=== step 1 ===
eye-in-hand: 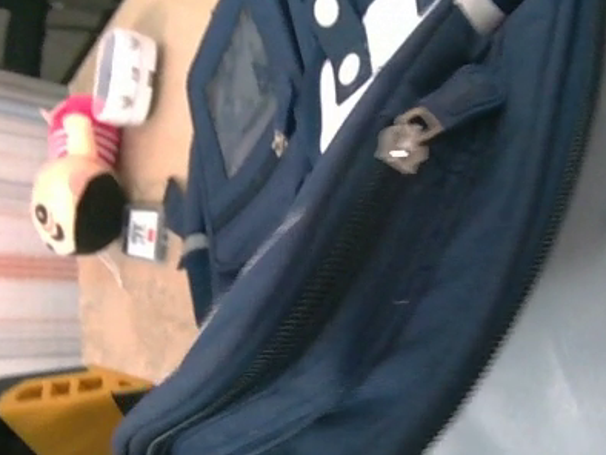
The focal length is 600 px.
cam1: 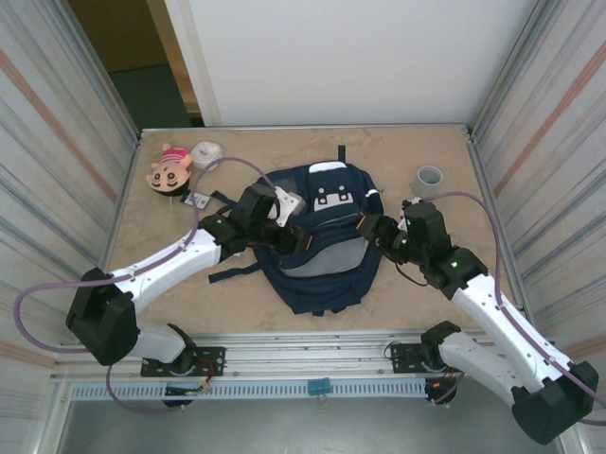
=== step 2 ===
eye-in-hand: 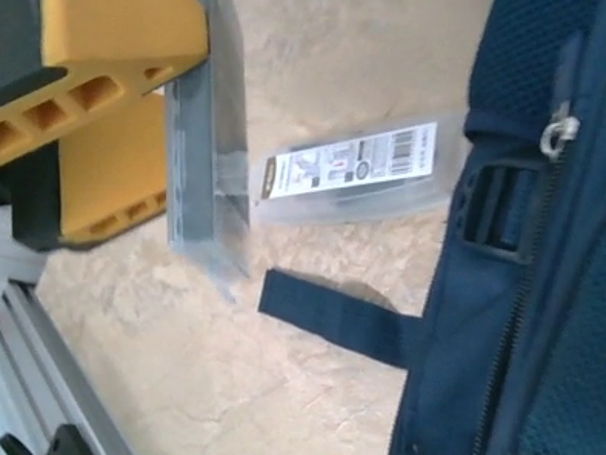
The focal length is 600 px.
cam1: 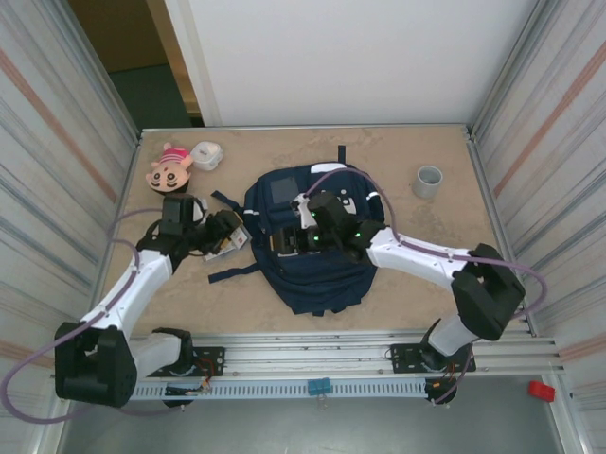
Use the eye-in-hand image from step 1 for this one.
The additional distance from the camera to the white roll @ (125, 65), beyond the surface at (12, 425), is 35.9 centimeters.
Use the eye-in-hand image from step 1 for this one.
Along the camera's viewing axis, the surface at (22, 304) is 76.6 centimeters out.
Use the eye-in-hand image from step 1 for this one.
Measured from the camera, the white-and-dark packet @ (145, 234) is 60.9 centimeters away.
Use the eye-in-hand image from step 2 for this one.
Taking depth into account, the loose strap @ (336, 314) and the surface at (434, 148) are 9.2 centimeters apart.
